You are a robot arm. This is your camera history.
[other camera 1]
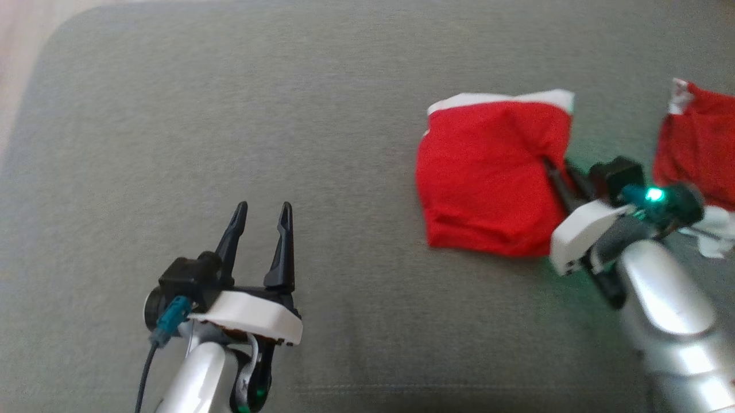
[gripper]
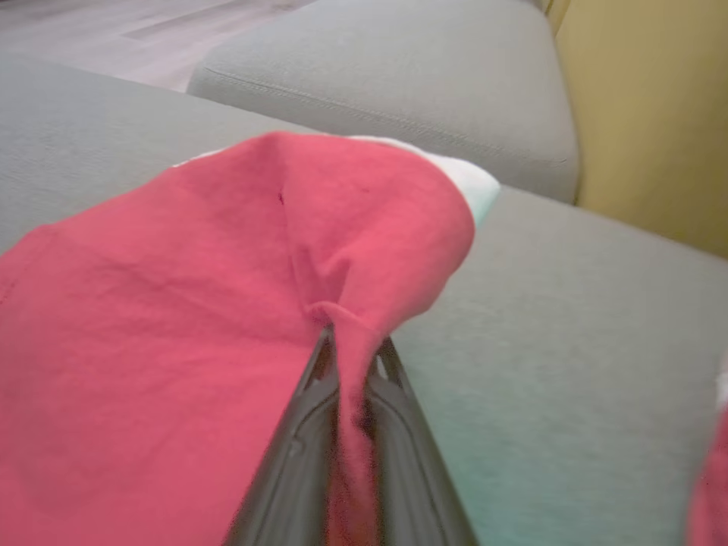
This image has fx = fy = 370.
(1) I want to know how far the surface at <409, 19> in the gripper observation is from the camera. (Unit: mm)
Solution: About 750 mm.
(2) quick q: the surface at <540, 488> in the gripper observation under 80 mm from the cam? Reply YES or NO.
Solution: NO
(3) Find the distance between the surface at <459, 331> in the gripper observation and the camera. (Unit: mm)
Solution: 182 mm, roughly.
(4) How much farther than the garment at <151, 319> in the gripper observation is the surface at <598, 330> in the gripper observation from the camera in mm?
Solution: That's about 88 mm.
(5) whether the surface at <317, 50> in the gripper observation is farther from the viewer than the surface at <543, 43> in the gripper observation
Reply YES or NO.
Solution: NO
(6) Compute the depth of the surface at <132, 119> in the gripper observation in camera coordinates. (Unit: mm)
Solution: Maybe 291 mm.
